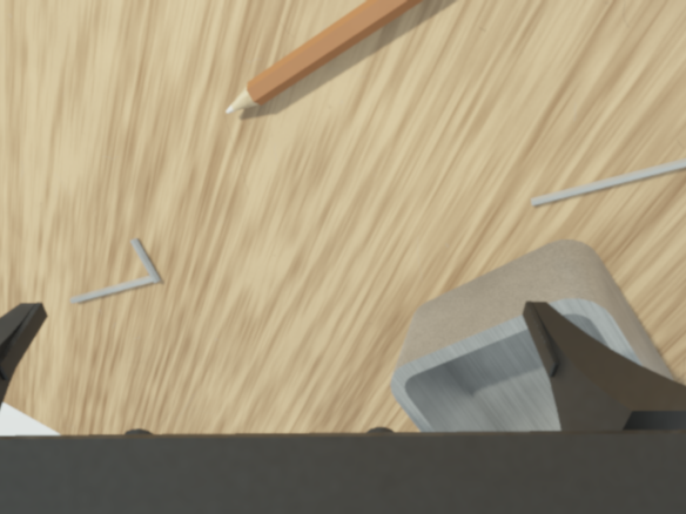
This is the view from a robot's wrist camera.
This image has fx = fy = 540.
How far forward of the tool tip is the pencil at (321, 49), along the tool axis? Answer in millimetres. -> approx. 123 mm
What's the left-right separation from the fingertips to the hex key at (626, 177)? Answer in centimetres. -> right 12.1 cm
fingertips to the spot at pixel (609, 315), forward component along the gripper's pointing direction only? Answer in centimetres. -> approx. 4.0 cm
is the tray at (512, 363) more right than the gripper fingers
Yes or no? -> yes
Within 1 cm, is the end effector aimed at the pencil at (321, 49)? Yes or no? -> no
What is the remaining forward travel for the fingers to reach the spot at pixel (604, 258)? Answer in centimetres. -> approx. 8.5 cm
